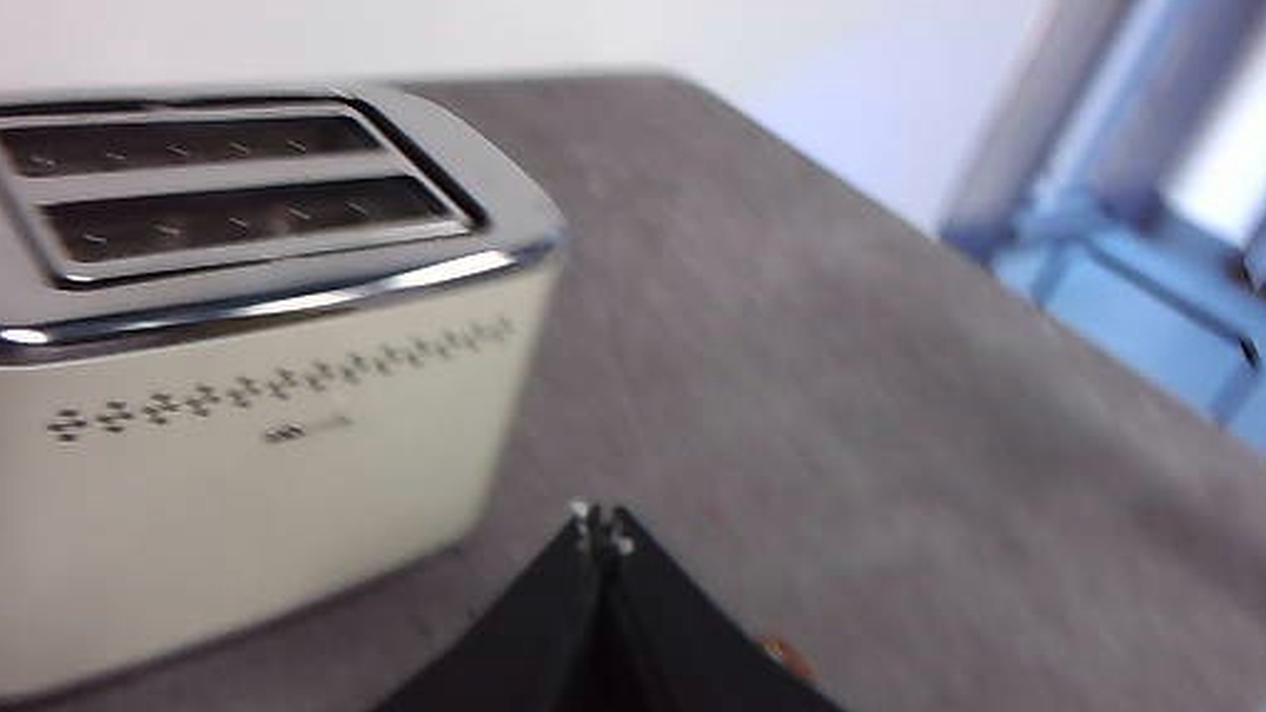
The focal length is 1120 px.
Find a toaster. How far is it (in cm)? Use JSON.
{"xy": [165, 368], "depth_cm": 34.3}
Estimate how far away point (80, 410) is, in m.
0.334
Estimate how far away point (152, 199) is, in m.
0.385
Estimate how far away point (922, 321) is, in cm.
86.2
